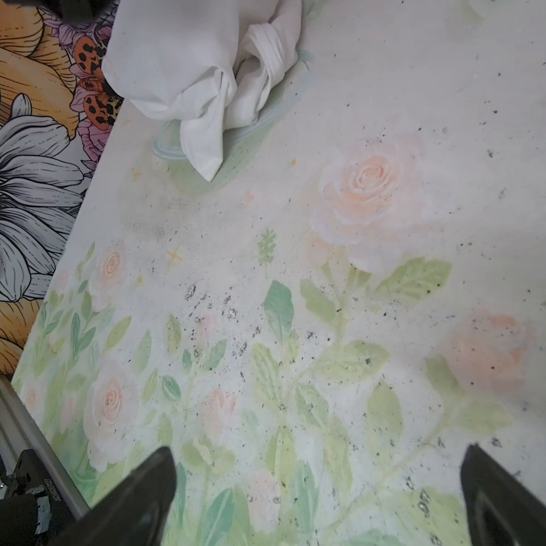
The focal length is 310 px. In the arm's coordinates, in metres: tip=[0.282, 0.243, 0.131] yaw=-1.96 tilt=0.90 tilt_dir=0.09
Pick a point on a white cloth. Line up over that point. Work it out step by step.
White cloth: at (181, 46)
Where the gripper would land: (412, 421)
Gap right in the picture: about -0.168 m
Gap up in the picture: about 0.316 m
Picture right, in the arm's axes = (cos(yaw), sin(yaw)) = (cos(-1.96), sin(-1.96)) = (-0.379, -0.925)
Picture up, in the arm's axes = (-sin(yaw), cos(yaw)) = (0.925, -0.379)
Move = gap right * picture right + gap up * picture up = -0.168 * (-0.379, -0.925) + 0.316 * (0.925, -0.379) = (0.356, 0.036) m
Goal = tip + move = (0.282, 0.243) + (0.356, 0.036) = (0.638, 0.279) m
Length of the move = sqrt(0.356^2 + 0.036^2) = 0.358 m
Lined up to begin with (within 0.02 m)? 0.358 >= 0.02, so no
